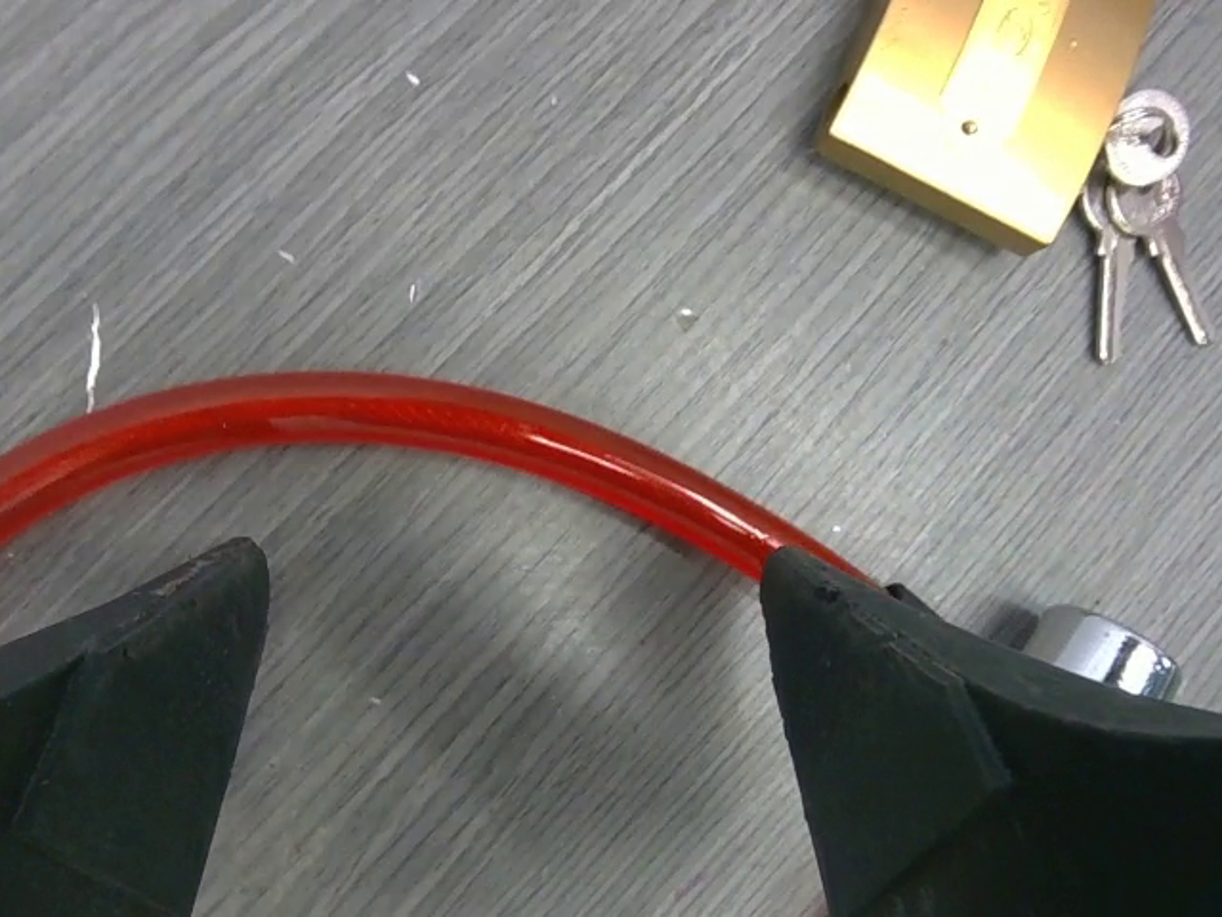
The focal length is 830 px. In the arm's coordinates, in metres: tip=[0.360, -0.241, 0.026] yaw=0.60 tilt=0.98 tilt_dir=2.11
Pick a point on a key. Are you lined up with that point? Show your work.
Key: at (1114, 247)
Spot straight below the gripper: (509, 562)
Error right in the image ≈ 0.129 m
Error up in the image ≈ 0.066 m
Image right, in the arm's axes = (cos(yaw), sin(yaw)) = (cos(0.60), sin(0.60)) = (0.825, 0.565)
Image up, in the arm's axes = (-sin(yaw), cos(yaw)) = (-0.565, 0.825)
Move = error right · image right + error up · image up = 0.129 · (0.825, 0.565) + 0.066 · (-0.565, 0.825) = (0.069, 0.127) m
Target = tip + move = (0.360, -0.241) + (0.069, 0.127) = (0.429, -0.114) m
Length of the move = √(0.069² + 0.127²) = 0.145 m
Lined up (within 0.02 m)? 0.145 ≥ 0.02, so no
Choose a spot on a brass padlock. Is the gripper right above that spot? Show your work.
Brass padlock: at (984, 86)
Spot straight below the gripper: (509, 562)
Error right in the image ≈ 0.090 m
Error up in the image ≈ 0.090 m
Image right, in the arm's axes = (cos(yaw), sin(yaw)) = (cos(0.60), sin(0.60)) = (0.825, 0.565)
Image up, in the arm's axes = (-sin(yaw), cos(yaw)) = (-0.565, 0.825)
Move = error right · image right + error up · image up = 0.090 · (0.825, 0.565) + 0.090 · (-0.565, 0.825) = (0.023, 0.125) m
Target = tip + move = (0.360, -0.241) + (0.023, 0.125) = (0.383, -0.116) m
Length of the move = √(0.023² + 0.125²) = 0.127 m
Lined up (within 0.02 m)? 0.127 ≥ 0.02, so no
